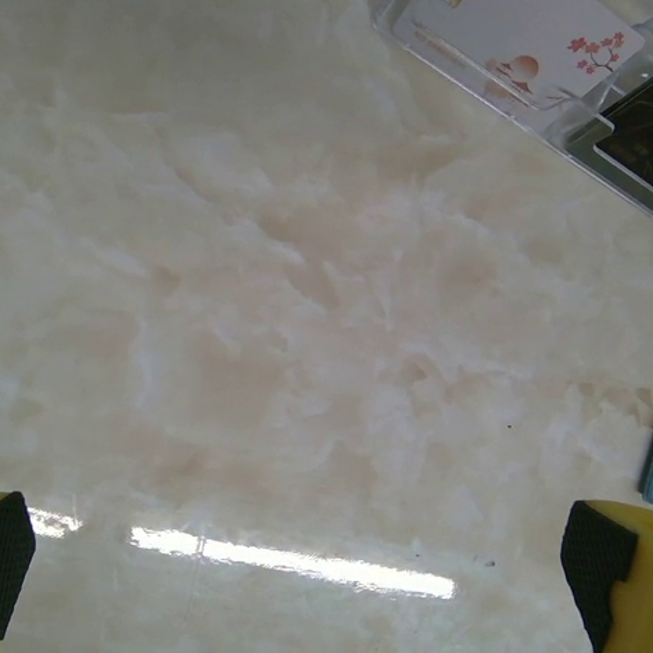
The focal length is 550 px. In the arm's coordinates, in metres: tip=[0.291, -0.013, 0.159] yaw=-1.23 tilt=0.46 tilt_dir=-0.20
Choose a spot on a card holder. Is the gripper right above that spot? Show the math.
Card holder: at (569, 122)
Spot straight below the gripper: (211, 381)
Error right in the picture ≈ 0.164 m
Error up in the picture ≈ 0.119 m
Picture right, in the arm's axes = (cos(yaw), sin(yaw)) = (cos(-1.23), sin(-1.23)) = (0.334, -0.942)
Picture up, in the arm's axes = (-sin(yaw), cos(yaw)) = (0.942, 0.334)
Move = error right × picture right + error up × picture up = 0.164 × (0.334, -0.942) + 0.119 × (0.942, 0.334) = (0.167, -0.115) m
New position = tip + move = (0.291, -0.013) + (0.167, -0.115) = (0.458, -0.128) m
Distance to move = √(0.167² + (-0.115)²) = 0.203 m
Lined up (within 0.02 m)? 0.203 ≥ 0.02, so no
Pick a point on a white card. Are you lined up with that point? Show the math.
White card: at (549, 42)
Spot straight below the gripper: (211, 381)
Error right in the picture ≈ 0.134 m
Error up in the picture ≈ 0.142 m
Picture right, in the arm's axes = (cos(yaw), sin(yaw)) = (cos(-1.23), sin(-1.23)) = (0.334, -0.942)
Picture up, in the arm's axes = (-sin(yaw), cos(yaw)) = (0.942, 0.334)
Move = error right × picture right + error up × picture up = 0.134 × (0.334, -0.942) + 0.142 × (0.942, 0.334) = (0.179, -0.079) m
New position = tip + move = (0.291, -0.013) + (0.179, -0.079) = (0.470, -0.092) m
Distance to move = √(0.179² + (-0.079)²) = 0.196 m
Lined up (within 0.02 m)? 0.196 ≥ 0.02, so no
